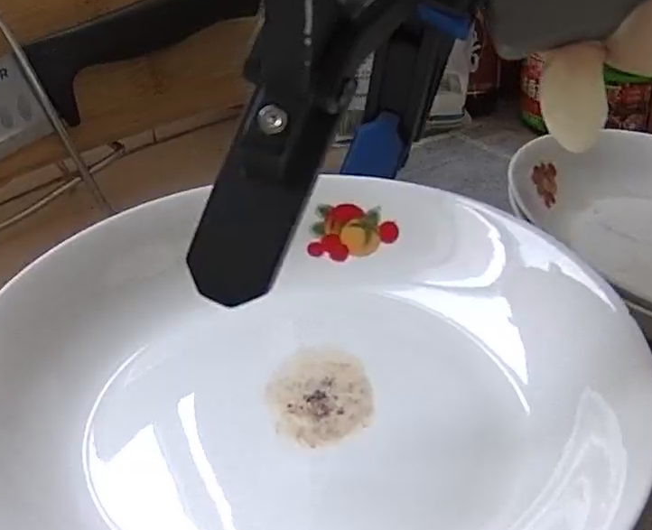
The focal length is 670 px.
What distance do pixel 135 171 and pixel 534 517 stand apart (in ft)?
1.14

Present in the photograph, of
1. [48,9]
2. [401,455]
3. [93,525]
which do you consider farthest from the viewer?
[48,9]

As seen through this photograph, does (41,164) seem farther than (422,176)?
No

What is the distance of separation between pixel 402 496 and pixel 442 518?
0.038 ft

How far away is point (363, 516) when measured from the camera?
14.5 centimetres

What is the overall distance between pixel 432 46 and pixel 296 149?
3.95 inches

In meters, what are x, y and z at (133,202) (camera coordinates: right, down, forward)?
(-0.109, -0.038, 0.375)

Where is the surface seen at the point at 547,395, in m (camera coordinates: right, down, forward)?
(0.056, 0.031, 0.162)

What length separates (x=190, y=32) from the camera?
0.33 metres

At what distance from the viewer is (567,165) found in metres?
0.34

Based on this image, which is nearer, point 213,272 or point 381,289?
point 213,272

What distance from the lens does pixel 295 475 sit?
0.16 metres

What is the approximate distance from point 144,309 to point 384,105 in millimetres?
102

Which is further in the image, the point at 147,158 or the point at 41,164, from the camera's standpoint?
the point at 147,158

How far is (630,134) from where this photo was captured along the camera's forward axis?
35.2 centimetres

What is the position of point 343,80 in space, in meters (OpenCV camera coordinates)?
(0.004, -0.035, 0.126)

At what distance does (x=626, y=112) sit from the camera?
0.42 metres

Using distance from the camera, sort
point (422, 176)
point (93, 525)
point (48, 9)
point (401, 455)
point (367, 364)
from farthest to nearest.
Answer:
1. point (422, 176)
2. point (48, 9)
3. point (367, 364)
4. point (401, 455)
5. point (93, 525)

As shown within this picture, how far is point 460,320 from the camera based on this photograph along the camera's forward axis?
197mm

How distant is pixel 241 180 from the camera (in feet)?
0.42

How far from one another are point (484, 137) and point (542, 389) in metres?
0.31

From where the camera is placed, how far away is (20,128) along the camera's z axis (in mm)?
290

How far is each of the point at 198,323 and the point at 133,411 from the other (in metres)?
0.04
